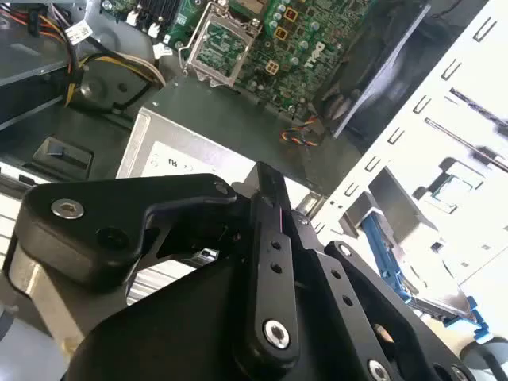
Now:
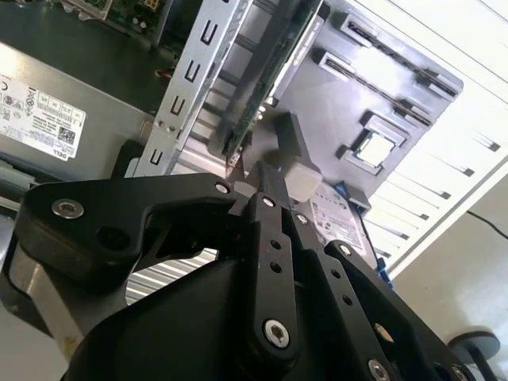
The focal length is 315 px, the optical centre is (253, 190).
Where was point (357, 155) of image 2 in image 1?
[435, 196]
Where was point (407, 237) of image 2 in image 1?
[468, 265]
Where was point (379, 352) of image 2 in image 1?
on the gripper
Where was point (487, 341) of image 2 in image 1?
[502, 347]
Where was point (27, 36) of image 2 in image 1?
[205, 120]
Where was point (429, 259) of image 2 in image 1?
hidden
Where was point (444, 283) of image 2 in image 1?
hidden
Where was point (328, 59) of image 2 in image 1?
[426, 117]
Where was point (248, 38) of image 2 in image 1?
hidden
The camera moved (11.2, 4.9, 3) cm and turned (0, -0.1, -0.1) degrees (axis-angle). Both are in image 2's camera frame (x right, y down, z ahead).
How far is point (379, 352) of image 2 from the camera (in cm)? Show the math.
Same point in image 1: it moves with the camera, so can't triangulate
Estimated depth: about 6.9 cm
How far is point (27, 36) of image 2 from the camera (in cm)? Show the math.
Same point in image 1: (205, 120)
Lens distortion: small
With the camera's turn undone = (205, 120) rotated by (0, 0.1, 0.1) degrees = (206, 120)
Parallax in x = 206 - 27 = 179 px
Pixels from centre = 206 - 253 = -47 px
Depth = (focal length * move right - pixels from centre * move ahead) / parallax = (315 * 11.2 - (-47) * 3) / 179 = (3528 - (-141)) / 179 = 3669 / 179 = 20.5 cm
